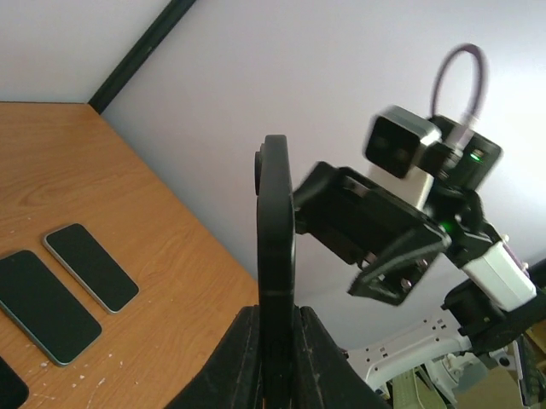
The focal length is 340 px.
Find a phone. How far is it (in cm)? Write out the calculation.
Location: (72, 244)
Endpoints: (58, 230), (127, 303)
Size in the image = √((127 - 58)² + (303 - 230)²) = 100 px
Real size ≈ 14.5 cm
Distance from the camera = focal length × real size / size in the image = 340 × 14.5 / 100 = 49.3 cm
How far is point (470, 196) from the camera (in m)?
0.33
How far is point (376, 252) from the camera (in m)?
0.27
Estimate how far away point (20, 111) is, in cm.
58.8
